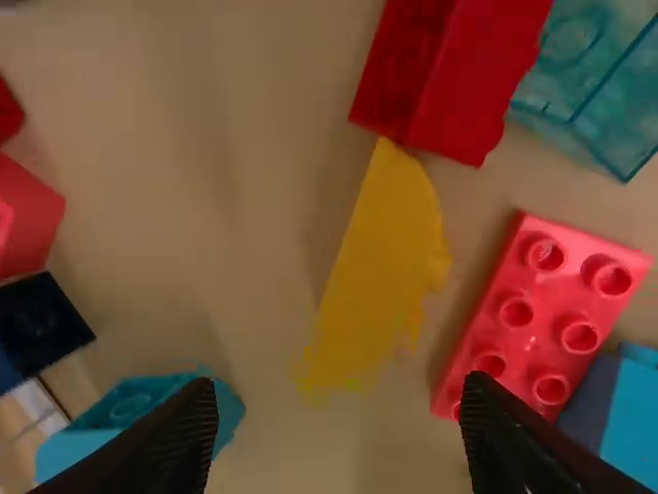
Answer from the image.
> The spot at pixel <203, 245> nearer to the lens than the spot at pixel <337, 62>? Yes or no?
no
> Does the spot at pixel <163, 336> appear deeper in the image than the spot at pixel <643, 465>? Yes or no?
yes
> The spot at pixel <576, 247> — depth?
Around 9.7 centimetres.
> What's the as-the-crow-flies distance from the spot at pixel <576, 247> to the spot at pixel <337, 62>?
They're about 7.7 centimetres apart.
